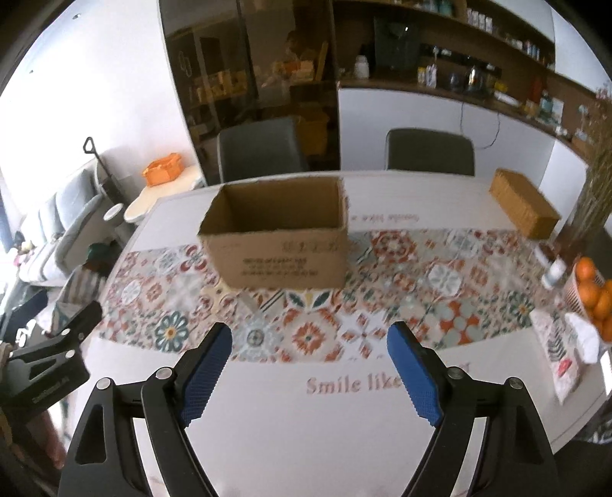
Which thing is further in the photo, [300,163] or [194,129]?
[194,129]

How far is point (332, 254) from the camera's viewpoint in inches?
14.03

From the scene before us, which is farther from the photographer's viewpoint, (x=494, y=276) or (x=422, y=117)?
(x=422, y=117)

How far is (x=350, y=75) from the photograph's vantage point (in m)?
0.970

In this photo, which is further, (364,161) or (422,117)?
(364,161)

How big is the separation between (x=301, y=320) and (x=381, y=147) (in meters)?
1.033

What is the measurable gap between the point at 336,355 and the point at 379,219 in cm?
35.0

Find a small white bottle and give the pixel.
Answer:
[555, 273]

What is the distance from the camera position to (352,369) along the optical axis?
336 millimetres

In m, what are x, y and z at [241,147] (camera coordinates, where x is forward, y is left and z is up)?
(0.947, 0.307, 0.525)

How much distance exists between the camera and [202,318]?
41.8 centimetres

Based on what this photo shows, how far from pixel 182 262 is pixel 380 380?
1.650ft

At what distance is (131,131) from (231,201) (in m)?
1.768

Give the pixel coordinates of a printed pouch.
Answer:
[559,356]

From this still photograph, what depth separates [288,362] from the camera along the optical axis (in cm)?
35.4

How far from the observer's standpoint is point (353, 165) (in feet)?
3.817

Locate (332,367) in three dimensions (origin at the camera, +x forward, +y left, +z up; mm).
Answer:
(342, -36, -163)

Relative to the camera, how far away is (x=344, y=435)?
270 mm

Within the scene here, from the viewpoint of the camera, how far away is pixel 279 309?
1.377 feet
